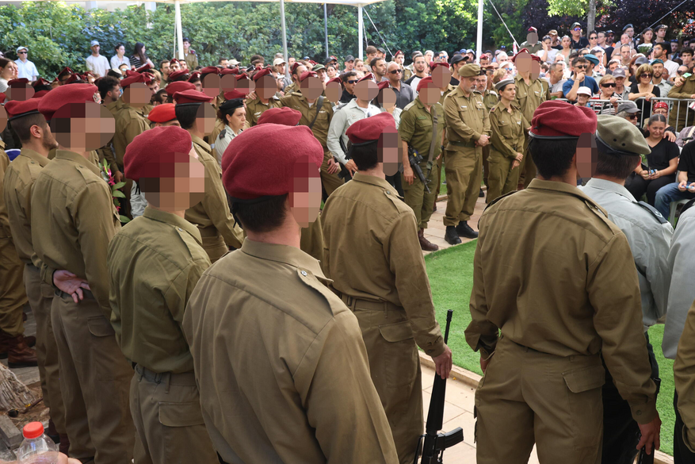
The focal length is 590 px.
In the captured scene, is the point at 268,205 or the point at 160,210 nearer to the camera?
the point at 268,205

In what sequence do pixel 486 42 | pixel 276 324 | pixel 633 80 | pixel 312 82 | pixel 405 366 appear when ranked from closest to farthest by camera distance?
pixel 276 324 < pixel 405 366 < pixel 312 82 < pixel 633 80 < pixel 486 42

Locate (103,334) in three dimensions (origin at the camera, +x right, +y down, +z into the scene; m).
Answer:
(-1.23, 0.52, 2.97)

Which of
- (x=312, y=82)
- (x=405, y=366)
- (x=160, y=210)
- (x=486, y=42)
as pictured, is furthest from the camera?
(x=486, y=42)

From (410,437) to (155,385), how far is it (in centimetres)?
139

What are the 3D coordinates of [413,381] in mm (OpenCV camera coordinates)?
(335, 759, 3018)

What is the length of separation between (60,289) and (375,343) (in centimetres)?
163

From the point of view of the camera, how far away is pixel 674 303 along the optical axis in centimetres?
228

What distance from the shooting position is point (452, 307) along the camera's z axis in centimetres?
559

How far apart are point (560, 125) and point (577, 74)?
8951mm

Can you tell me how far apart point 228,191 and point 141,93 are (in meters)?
5.68

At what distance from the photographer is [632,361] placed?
218 cm

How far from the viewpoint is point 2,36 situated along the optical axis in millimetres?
17728

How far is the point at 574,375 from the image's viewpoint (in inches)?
89.7

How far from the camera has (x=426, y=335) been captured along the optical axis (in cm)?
277

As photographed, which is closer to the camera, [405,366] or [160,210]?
[160,210]

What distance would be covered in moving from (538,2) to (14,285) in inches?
1114

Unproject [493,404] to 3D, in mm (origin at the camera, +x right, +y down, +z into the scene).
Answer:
(614, 728, 2499)

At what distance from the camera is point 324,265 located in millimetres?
3515

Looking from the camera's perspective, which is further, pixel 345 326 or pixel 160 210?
pixel 160 210

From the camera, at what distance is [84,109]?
3.12 metres

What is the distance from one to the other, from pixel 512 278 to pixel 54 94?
2.56 meters

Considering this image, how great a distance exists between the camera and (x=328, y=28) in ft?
100
